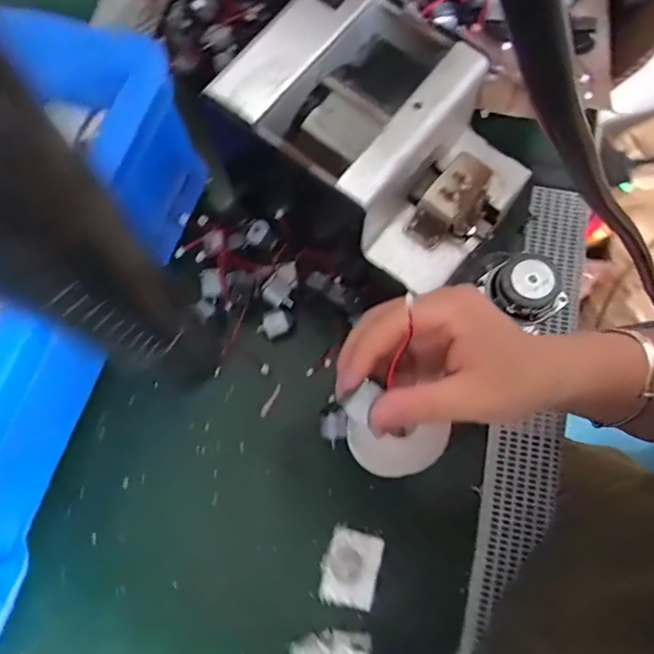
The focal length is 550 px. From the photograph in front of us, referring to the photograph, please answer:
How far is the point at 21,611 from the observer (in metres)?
0.365

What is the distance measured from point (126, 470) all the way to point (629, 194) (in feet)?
2.865

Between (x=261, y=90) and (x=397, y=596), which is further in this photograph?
(x=397, y=596)

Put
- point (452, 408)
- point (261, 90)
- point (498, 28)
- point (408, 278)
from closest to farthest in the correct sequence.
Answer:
1. point (452, 408)
2. point (261, 90)
3. point (408, 278)
4. point (498, 28)

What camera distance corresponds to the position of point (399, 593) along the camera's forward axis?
42.4 cm

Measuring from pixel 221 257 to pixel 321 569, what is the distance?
0.239 m

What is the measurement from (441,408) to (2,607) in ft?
1.005

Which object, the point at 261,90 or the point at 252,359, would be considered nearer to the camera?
the point at 261,90

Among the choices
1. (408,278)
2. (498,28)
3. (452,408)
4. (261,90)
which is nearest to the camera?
(452,408)

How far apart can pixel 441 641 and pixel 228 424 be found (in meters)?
0.228

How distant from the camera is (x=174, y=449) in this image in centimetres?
40.0

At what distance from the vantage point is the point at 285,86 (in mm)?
318

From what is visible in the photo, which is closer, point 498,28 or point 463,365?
point 463,365

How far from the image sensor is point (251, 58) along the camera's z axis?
32.5 centimetres

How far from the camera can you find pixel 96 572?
0.378 metres

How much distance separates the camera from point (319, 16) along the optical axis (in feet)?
1.095

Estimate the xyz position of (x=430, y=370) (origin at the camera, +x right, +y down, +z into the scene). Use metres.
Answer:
(0.056, 0.023, 0.294)

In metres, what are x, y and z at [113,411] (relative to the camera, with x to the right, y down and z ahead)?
(-0.155, 0.061, 0.396)

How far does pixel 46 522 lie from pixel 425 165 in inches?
14.09

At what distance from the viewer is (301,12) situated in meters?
0.335

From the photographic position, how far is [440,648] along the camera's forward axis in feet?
1.342

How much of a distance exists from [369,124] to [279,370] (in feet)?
0.630

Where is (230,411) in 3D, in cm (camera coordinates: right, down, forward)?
(-7.3, 6.4, 41.2)
